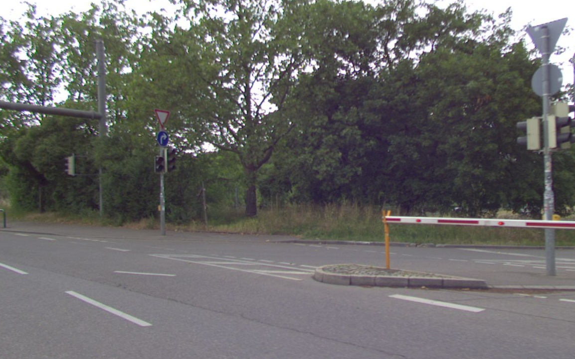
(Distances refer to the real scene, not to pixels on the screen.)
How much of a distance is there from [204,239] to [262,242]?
271cm

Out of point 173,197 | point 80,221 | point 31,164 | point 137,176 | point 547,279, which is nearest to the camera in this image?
point 547,279

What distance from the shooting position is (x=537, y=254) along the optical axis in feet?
46.4

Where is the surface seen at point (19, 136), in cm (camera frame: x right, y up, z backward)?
(-1565, 241, -3059)

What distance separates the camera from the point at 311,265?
36.7 ft

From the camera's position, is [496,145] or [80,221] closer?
[496,145]

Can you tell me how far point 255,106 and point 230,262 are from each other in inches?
479

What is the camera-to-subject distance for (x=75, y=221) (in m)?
26.6

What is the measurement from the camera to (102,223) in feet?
80.6

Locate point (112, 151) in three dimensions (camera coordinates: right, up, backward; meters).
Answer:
(-8.27, 1.27, -24.40)

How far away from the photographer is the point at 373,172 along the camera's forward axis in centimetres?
2032

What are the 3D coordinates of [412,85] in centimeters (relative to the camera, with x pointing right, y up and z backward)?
(515, 377, -2017)

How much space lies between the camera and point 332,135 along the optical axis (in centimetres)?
1973

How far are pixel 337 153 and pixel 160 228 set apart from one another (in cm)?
830

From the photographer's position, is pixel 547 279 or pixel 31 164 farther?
pixel 31 164

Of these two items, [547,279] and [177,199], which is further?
[177,199]

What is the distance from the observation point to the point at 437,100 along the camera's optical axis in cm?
1972

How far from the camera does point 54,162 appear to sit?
27.0 metres

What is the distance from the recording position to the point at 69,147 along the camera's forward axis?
27.3 meters

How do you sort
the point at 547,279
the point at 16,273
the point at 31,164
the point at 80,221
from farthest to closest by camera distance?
the point at 31,164
the point at 80,221
the point at 16,273
the point at 547,279

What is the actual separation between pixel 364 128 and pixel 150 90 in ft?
29.7

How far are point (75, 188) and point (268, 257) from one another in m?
18.3

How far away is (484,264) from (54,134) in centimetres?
2406
